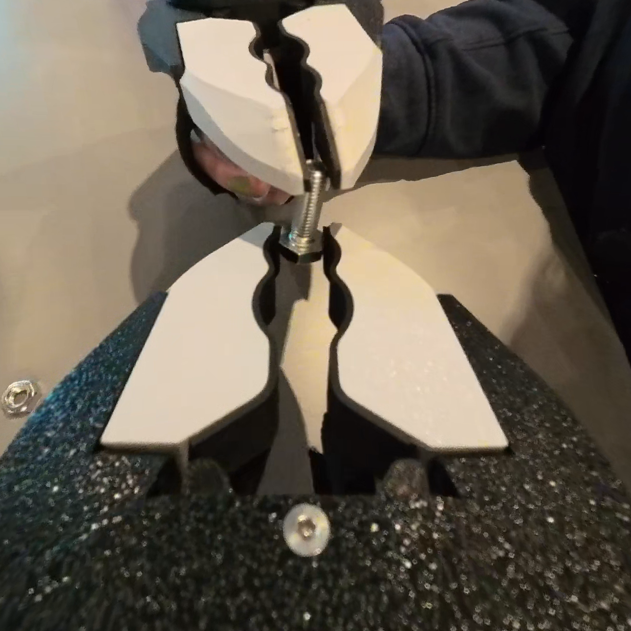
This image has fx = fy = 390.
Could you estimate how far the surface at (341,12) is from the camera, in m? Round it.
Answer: The camera is 0.13 metres from the surface at (341,12).
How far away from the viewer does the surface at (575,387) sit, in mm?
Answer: Roughly 219 millimetres.
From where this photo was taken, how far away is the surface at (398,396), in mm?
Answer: The depth is 75 millimetres.
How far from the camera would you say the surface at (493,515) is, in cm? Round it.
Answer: It's roughly 6 centimetres from the lens.
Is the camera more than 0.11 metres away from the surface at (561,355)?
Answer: yes
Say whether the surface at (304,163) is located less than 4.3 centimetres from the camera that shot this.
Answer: no
